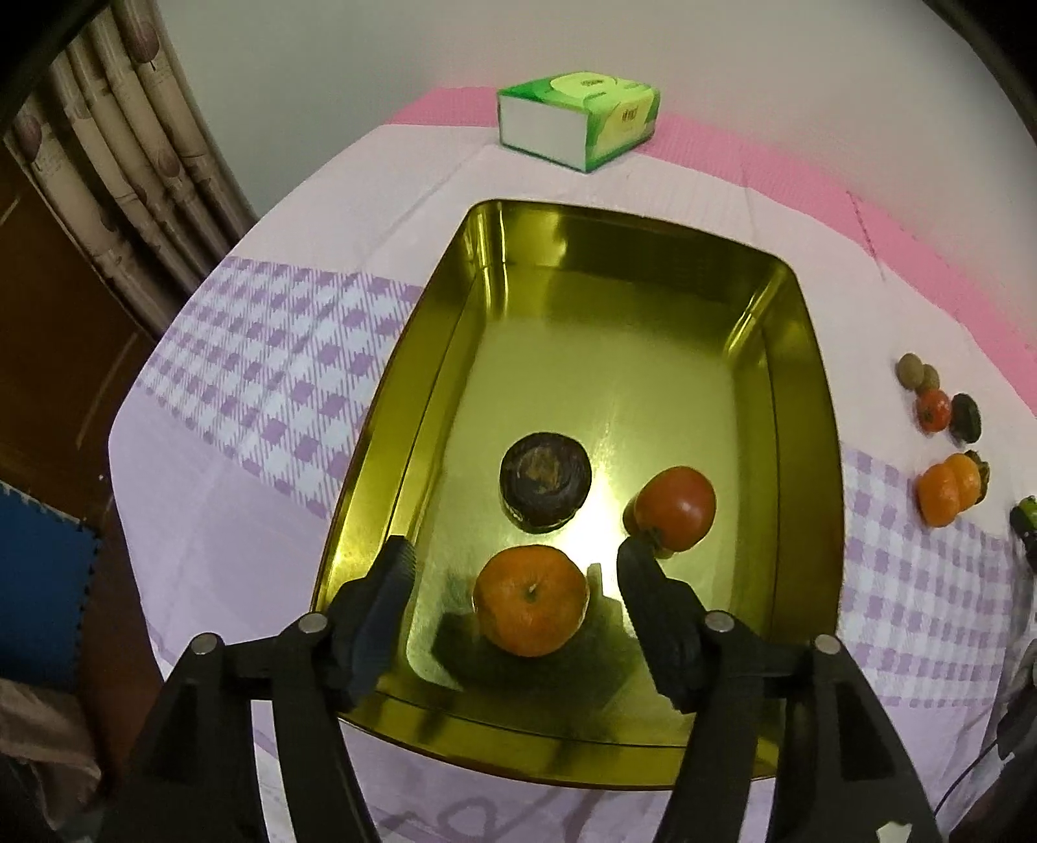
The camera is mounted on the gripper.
Q1. To set a sponge in the same half of the image as the red tomato at (678, 506), should the robot put it in the left or right half?
A. left B. right
A1. B

Q2. Would turning the camera right reduce the error in centring the gold metal tray at (804, 364)?
A. no B. yes
A2. B

